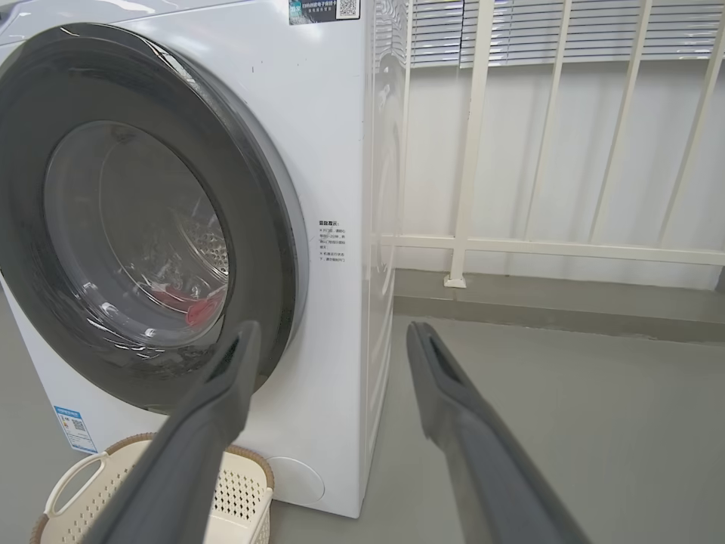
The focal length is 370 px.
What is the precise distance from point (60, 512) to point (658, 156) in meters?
1.707

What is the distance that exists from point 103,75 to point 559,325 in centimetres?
134.1

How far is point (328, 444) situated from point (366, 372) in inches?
5.14

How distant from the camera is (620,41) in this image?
1.155m

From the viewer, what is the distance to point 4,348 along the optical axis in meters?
1.106

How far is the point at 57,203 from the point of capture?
49.8 centimetres

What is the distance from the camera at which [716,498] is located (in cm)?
67.6

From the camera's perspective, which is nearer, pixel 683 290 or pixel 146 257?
pixel 146 257

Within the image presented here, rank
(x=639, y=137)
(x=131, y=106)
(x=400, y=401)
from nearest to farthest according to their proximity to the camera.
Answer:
(x=131, y=106) < (x=400, y=401) < (x=639, y=137)

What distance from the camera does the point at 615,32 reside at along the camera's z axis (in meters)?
1.149

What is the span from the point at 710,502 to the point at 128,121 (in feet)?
3.607

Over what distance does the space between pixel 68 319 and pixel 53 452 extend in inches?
17.14

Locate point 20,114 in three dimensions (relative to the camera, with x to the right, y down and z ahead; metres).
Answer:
(-0.413, -0.194, 0.410)

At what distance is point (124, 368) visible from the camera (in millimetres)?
518

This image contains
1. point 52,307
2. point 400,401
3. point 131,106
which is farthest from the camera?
point 400,401

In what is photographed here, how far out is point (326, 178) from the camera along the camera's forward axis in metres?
0.404

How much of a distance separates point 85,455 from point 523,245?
1.415 meters

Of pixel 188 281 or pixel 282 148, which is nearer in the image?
pixel 282 148

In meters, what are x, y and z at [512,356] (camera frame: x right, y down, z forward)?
(0.438, 0.251, 1.124)

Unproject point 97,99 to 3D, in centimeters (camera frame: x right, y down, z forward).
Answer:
(-29.6, -19.5, 39.4)

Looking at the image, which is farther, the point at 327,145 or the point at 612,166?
the point at 612,166

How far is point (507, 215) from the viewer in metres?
1.388

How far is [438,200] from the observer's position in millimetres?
1406
